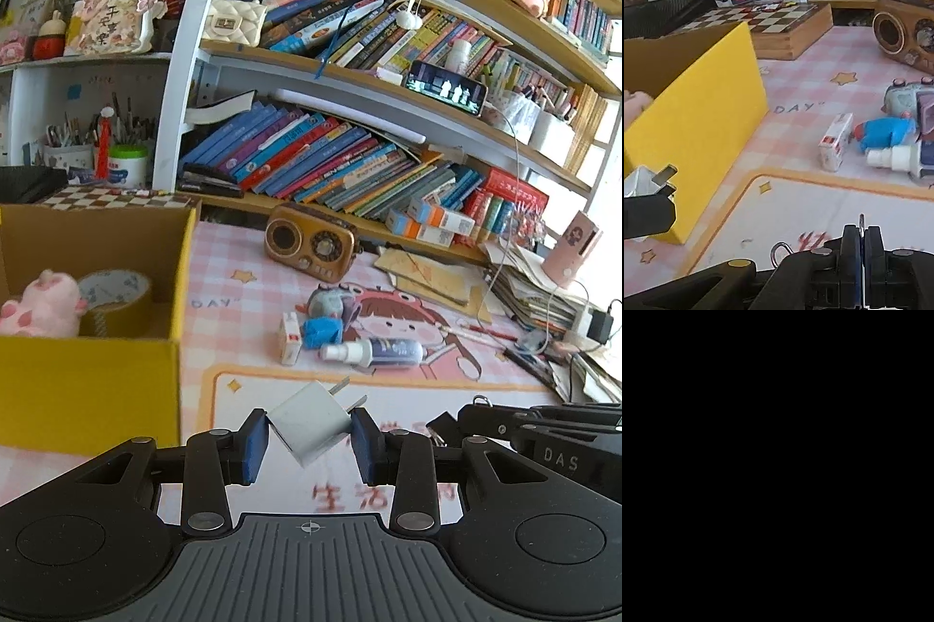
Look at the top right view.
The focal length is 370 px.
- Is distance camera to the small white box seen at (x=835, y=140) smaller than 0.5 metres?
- yep
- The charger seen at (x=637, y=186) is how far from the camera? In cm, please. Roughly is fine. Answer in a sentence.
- The charger seen at (x=637, y=186) lies at roughly 18 centimetres from the camera.
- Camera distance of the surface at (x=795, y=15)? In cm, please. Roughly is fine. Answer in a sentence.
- The estimated depth of the surface at (x=795, y=15) from the camera is 59 centimetres.
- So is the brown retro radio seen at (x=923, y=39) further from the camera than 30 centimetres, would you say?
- yep
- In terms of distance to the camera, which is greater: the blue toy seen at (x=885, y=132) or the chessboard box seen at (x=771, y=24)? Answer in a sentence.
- Between the blue toy seen at (x=885, y=132) and the chessboard box seen at (x=771, y=24), the object deeper in the scene is the chessboard box.
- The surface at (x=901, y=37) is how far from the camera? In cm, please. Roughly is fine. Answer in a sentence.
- Measured from the camera, the surface at (x=901, y=37) is 45 centimetres away.
